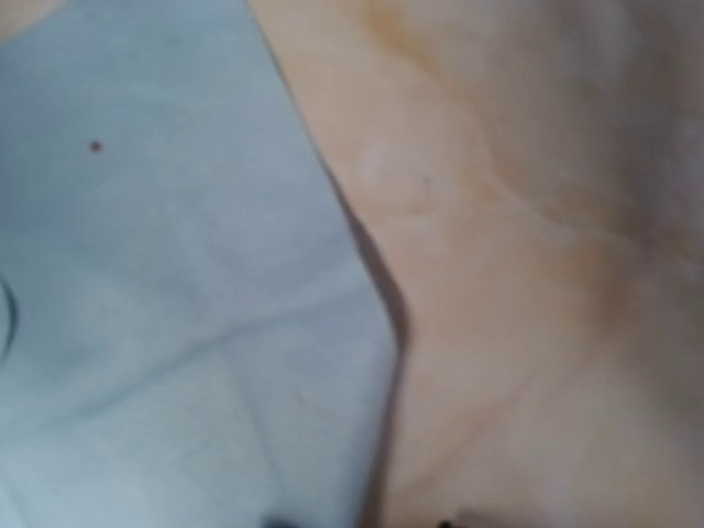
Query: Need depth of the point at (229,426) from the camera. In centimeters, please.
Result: 9.6
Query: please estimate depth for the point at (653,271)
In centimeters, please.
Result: 9.2
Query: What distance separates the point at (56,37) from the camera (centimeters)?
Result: 9.7
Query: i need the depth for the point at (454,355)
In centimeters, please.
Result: 9.4
